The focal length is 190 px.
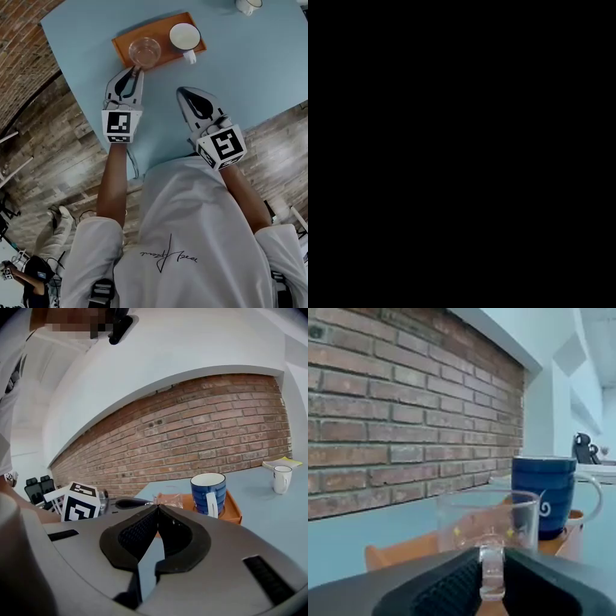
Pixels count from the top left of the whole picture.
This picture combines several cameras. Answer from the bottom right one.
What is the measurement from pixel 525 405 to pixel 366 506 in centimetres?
98.9

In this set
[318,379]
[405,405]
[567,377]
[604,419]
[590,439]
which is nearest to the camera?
[318,379]

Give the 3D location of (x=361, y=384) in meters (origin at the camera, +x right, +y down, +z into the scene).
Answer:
(-0.258, -0.194, 0.444)

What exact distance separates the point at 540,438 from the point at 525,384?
354 millimetres

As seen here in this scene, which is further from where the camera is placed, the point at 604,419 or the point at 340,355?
the point at 604,419

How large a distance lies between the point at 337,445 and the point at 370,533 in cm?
22.0

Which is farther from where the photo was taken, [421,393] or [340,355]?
[421,393]

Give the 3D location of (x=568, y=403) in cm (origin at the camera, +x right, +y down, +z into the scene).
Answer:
(75.0, -42.1, 118.9)

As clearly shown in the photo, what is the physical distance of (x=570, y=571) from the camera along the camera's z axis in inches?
2.78

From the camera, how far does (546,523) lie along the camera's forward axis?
180mm

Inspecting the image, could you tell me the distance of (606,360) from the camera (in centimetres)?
311.1

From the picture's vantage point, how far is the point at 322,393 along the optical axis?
14.94 inches

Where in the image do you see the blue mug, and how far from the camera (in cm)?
(544, 494), 17.4 cm

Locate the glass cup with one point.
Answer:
(485, 516)

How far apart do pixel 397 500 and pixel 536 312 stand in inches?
47.50

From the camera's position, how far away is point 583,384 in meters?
1.970

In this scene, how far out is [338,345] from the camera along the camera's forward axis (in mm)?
387

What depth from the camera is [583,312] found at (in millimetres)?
1994

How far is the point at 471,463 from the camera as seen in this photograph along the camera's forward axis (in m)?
0.767
